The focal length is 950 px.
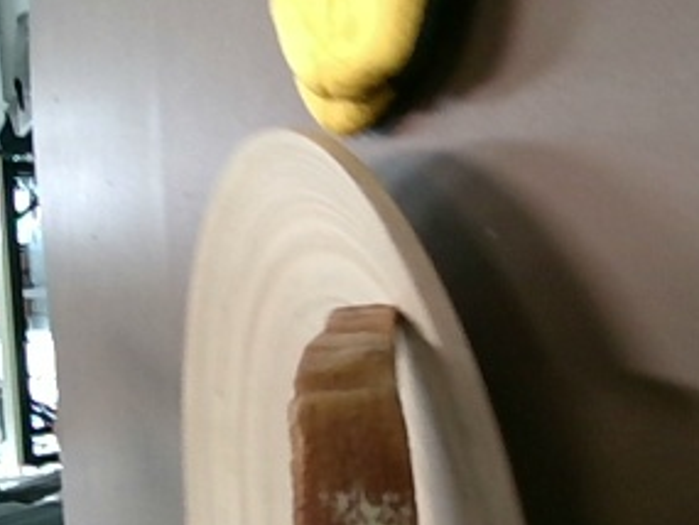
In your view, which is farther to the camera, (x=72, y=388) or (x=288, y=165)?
(x=72, y=388)

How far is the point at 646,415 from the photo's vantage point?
8.16 inches

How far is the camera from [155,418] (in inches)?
27.90

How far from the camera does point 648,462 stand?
208 millimetres

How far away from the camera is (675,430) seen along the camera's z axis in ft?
0.653

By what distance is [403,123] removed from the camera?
1.026ft

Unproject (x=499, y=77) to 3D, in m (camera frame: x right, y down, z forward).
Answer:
(0.041, -0.050, 0.258)

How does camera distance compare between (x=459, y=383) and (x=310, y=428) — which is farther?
(x=459, y=383)

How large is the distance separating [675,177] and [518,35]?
0.070 meters

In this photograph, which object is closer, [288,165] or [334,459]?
[334,459]

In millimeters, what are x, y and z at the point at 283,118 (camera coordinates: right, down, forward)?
(-28, -62, 418)

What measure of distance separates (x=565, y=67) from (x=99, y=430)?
0.823 meters

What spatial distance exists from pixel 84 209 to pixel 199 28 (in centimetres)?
46.2

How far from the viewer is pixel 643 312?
0.680 ft

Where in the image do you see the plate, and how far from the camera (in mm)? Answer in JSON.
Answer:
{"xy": [241, 410], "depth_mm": 402}

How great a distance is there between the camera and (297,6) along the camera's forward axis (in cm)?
30.9

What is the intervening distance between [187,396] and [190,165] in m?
0.167

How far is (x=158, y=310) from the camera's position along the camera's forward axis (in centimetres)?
67.6
